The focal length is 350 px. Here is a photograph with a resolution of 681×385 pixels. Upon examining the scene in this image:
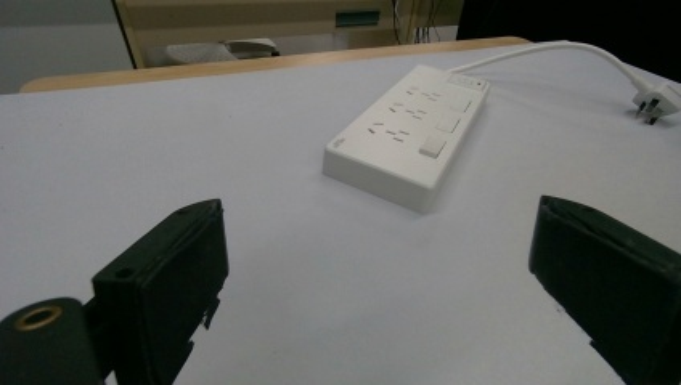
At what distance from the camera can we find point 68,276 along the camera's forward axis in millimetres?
190

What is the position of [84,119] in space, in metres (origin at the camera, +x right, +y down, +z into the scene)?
(-0.232, -0.066, 0.312)

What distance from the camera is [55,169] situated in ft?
0.84

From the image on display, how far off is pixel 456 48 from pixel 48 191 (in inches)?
23.27

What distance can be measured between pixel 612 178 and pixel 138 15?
1.44m

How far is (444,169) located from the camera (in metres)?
0.25

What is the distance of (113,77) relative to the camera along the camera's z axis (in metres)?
0.43

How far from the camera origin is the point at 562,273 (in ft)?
0.27

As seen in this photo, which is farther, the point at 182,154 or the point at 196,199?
the point at 182,154

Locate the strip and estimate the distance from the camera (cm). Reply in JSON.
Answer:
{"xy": [407, 137], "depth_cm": 27.9}

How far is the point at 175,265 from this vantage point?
69 mm

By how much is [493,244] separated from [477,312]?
5.7 cm

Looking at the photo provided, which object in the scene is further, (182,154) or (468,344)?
(182,154)

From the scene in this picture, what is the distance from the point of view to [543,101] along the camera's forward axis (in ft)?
1.35

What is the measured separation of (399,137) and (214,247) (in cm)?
21.6

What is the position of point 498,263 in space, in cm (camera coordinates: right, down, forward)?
(9.9, 4.5, 21.8)

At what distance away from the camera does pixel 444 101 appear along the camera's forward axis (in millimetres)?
332

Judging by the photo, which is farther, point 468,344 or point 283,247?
point 283,247
